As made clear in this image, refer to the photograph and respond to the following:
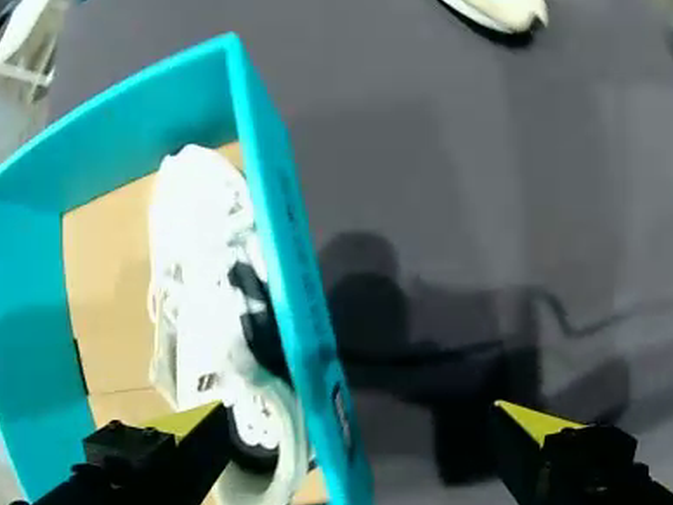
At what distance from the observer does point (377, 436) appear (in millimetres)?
299

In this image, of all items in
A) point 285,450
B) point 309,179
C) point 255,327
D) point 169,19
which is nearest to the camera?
point 285,450

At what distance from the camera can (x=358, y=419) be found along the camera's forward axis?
30.3cm

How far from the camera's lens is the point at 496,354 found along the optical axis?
0.299 meters

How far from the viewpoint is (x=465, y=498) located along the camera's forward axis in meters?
0.284

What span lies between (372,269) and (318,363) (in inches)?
4.85

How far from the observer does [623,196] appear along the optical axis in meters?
0.302

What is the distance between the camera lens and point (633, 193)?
11.86 inches

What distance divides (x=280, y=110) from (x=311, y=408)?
10.98 inches

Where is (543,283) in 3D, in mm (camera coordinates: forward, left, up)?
(302, -192, -28)

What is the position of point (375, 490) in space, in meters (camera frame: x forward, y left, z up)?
(0.293, -0.034, -0.224)

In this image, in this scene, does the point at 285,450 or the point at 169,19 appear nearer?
the point at 285,450

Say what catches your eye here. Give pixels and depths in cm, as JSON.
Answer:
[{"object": "boxed shoe", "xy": [217, 314], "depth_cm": 22.0}, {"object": "box wall", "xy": [280, 243], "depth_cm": 19.3}]

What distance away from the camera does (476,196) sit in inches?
12.42

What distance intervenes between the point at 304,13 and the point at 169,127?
211 mm

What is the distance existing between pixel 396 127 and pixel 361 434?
0.934ft

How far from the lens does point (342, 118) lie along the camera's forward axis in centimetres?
33.4

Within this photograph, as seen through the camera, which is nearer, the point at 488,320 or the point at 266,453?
the point at 266,453
